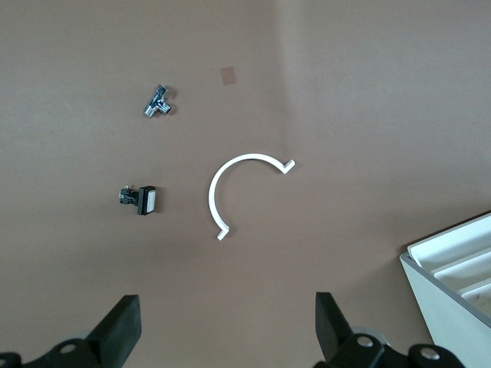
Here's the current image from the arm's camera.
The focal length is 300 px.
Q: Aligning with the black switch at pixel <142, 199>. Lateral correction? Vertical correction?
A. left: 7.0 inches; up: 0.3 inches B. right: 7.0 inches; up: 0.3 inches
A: A.
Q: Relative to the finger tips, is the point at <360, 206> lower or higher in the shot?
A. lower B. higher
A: B.
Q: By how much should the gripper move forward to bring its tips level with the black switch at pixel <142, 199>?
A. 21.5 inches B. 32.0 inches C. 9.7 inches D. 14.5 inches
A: D.
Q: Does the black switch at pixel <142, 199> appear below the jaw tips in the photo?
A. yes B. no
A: B.
